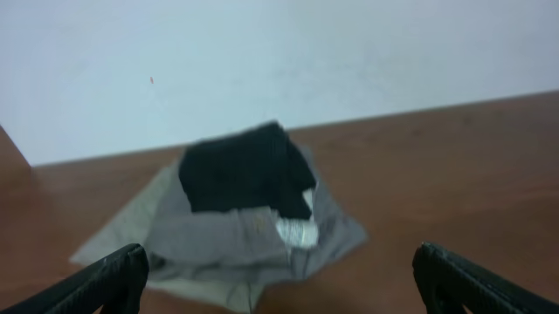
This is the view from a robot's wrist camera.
- You're looking through the wrist camera. How would you move to aim straight at the cloth @ <236, 296> (centimetres)? Count right and up as positive.
= -5.3, -22.0
- Would the grey garment @ <241, 255> remain out ahead of the end effector after it moves 30 cm forward? Answer yes or no.
= No.
- Does the TCP fall short of the black garment @ <243, 171> after 60 cm along its heading? Answer yes or no.
= No.
- What distance along the pointing axis separates the jaws from the cloth @ <236, 296> (centimetres)?
= 15.5
- Sideways move to line up with the grey garment @ <241, 255>, please. Measure in centimetres. Count right as positive.
= -4.3
